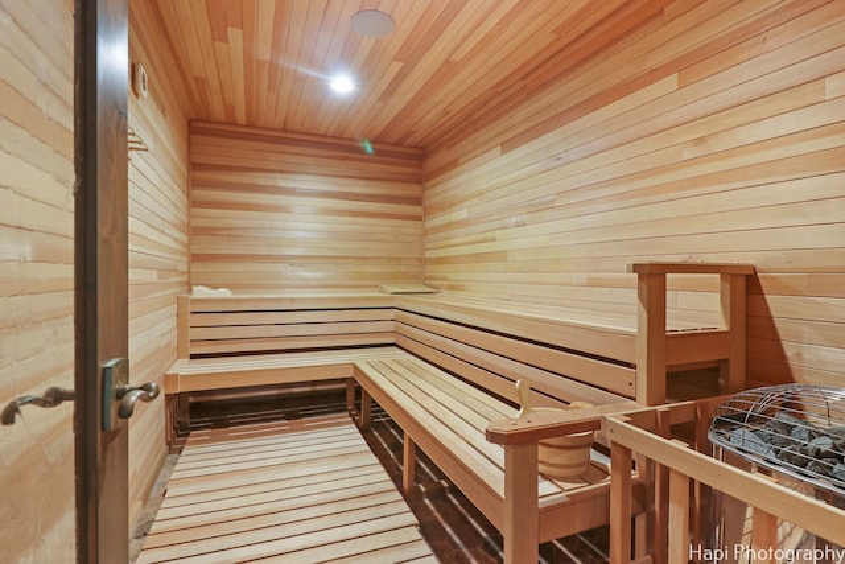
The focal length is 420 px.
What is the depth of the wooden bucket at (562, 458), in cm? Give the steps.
Endpoints: (538, 456), (590, 456)
Real size ≈ 18.2 cm
Size in pixels = 590 − 538 = 52 px
Distance from the camera = focal length × real size / size in pixels = 420 × 18.2 / 52 = 147.0 cm
